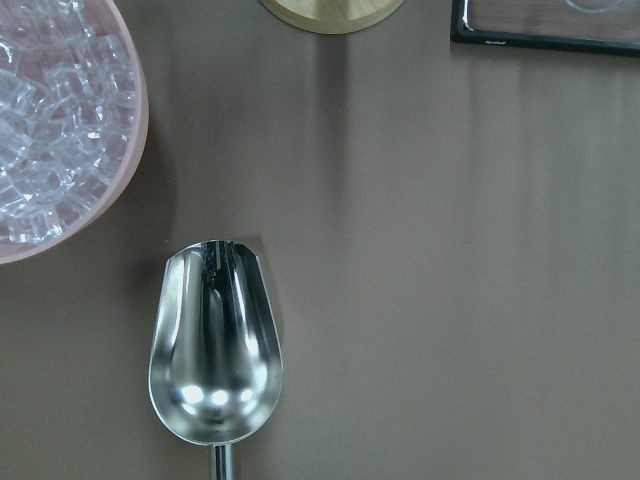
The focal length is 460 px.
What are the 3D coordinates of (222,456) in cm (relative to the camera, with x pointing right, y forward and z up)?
(-7.1, 33.3, -15.7)

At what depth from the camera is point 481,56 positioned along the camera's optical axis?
1.211 feet

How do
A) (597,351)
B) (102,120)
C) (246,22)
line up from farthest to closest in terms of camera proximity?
1. (597,351)
2. (246,22)
3. (102,120)

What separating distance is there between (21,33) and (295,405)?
1.101ft

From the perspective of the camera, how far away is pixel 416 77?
368mm

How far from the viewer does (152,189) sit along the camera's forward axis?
364 mm

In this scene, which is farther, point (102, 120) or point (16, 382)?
point (16, 382)

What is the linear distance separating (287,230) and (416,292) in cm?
11.6

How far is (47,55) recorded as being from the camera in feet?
1.02

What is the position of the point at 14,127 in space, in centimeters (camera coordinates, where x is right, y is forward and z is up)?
(-20.2, 30.4, 7.3)

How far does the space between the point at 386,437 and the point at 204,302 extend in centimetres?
18.7

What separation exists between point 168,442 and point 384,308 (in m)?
0.21

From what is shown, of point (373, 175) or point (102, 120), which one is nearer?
point (102, 120)

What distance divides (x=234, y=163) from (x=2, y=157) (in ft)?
0.50

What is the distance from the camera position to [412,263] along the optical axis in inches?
14.79

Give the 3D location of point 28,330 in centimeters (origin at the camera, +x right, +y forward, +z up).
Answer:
(-23.2, 36.6, -7.3)

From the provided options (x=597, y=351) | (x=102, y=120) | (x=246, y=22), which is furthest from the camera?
(x=597, y=351)

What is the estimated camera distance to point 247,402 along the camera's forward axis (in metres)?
0.34

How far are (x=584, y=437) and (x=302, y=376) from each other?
245 mm

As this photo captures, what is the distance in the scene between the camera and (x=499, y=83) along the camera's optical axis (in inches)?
14.60

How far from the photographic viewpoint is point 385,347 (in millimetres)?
379

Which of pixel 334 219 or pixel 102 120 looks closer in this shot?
pixel 102 120

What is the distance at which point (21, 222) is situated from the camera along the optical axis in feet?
0.95
